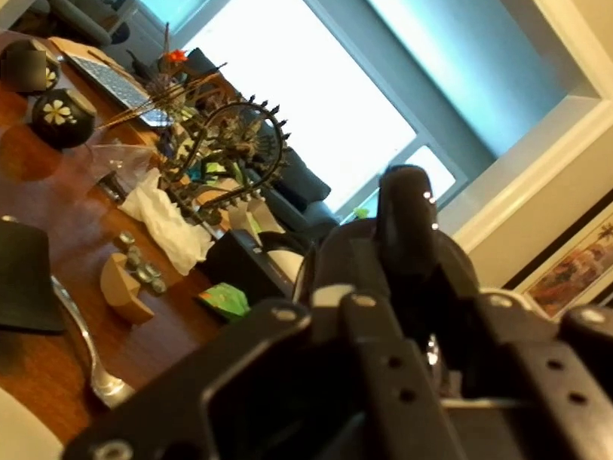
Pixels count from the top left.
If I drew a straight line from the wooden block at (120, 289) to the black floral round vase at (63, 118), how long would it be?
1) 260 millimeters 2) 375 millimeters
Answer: 1) 260 millimeters
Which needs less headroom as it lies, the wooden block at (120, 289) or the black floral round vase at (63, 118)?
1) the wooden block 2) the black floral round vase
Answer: 1) the wooden block
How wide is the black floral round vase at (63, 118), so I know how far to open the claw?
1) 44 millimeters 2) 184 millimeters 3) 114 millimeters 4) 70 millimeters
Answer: 4) 70 millimeters
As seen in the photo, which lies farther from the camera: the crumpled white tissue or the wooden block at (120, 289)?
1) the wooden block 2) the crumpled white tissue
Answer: 2) the crumpled white tissue
